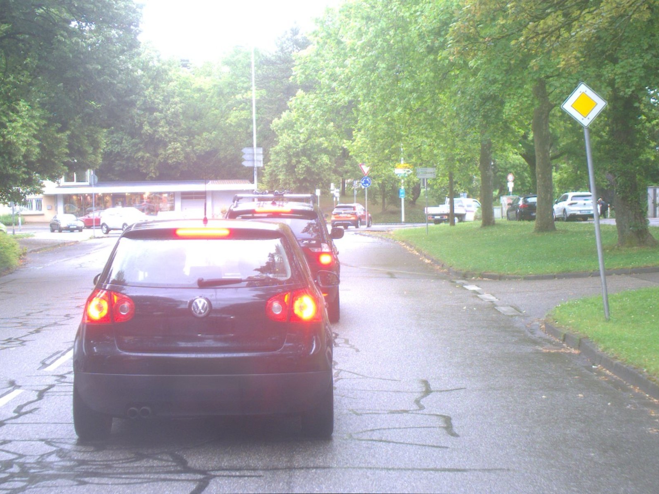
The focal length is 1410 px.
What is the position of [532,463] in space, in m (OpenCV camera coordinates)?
(1.29, 1.36, 8.95)

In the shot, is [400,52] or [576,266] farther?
[400,52]

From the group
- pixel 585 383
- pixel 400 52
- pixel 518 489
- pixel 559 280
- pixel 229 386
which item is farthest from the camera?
pixel 400 52

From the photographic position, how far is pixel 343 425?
10.3 meters

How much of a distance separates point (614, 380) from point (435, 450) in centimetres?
425

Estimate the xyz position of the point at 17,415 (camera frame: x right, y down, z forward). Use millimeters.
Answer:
(-2372, 1271, 10711)

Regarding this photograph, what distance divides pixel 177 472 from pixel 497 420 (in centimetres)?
304

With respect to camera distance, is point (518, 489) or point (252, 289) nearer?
point (518, 489)

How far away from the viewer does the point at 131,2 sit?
1483 inches

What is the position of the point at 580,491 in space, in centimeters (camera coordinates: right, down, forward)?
(145, 140, 815)

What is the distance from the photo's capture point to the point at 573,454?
927cm

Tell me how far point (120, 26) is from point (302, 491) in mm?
28673

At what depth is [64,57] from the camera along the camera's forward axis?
35480 millimetres

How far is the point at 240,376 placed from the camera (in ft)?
28.7

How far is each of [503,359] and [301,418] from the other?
6.27 meters

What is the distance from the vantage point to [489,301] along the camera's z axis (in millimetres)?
23464

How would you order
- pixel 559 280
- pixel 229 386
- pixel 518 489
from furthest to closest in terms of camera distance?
pixel 559 280 → pixel 229 386 → pixel 518 489

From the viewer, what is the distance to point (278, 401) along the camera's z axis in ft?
28.8

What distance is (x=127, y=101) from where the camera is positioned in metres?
36.5

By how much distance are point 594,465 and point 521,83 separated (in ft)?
68.1

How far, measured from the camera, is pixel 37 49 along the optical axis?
40047mm

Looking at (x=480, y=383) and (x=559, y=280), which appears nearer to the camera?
(x=480, y=383)

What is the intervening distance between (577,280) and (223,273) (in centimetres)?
2055
